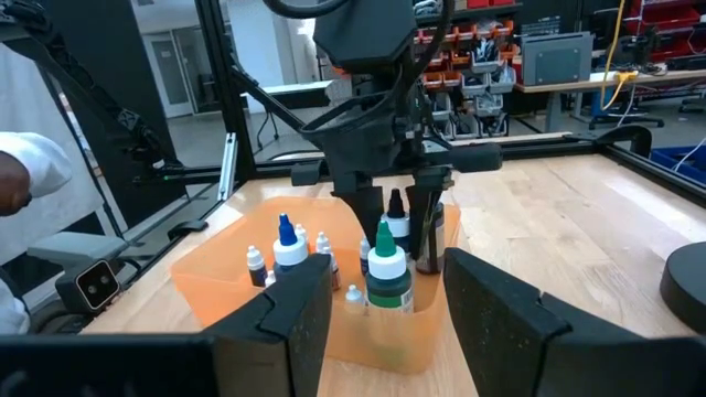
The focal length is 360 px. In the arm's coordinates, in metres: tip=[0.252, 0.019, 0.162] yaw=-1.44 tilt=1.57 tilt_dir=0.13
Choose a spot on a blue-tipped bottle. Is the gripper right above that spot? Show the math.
Blue-tipped bottle: pixel (290, 244)
Where the gripper would land: below the image
Offset right in the image ≈ -0.072 m
Offset up in the image ≈ 0.170 m
Image right, in the arm's axes = (cos(yaw), sin(yaw)) = (cos(-1.44), sin(-1.44)) = (0.130, -0.991)
Image up, in the arm's axes = (-sin(yaw), cos(yaw)) = (0.991, 0.130)
Move = offset right × image right + offset up × image up = -0.072 × (0.130, -0.991) + 0.170 × (0.991, 0.130) = (0.159, 0.093) m
Goal = tip + move = (0.252, 0.019) + (0.159, 0.093) = (0.411, 0.112) m
Distance to move = √(0.159² + 0.093²) = 0.184 m
Lined up (within 0.02 m)? 0.184 ≥ 0.02, so no
